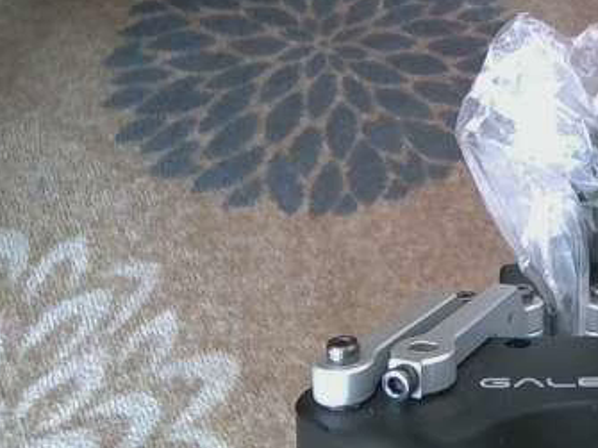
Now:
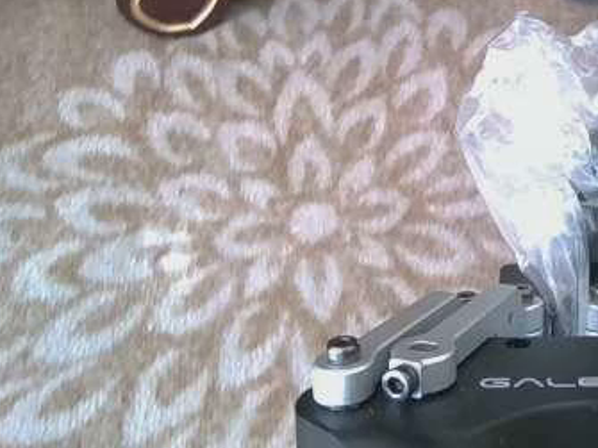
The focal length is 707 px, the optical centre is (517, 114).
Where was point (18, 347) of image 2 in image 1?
out of view
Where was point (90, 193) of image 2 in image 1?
out of view
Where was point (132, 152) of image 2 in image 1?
out of view
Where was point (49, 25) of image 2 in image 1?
out of view
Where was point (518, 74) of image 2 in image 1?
moved
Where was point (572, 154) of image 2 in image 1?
moved
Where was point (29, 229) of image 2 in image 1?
out of view
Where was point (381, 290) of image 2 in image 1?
out of view
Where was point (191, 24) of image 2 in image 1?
out of view
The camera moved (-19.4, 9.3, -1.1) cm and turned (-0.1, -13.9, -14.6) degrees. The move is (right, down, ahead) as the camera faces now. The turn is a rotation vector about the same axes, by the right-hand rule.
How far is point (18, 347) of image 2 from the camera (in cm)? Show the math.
Same point in image 1: out of view, so can't triangulate
Depth ≈ 40.5 cm
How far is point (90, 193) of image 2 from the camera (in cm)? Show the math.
Same point in image 1: out of view, so can't triangulate
Depth ≈ 46.7 cm
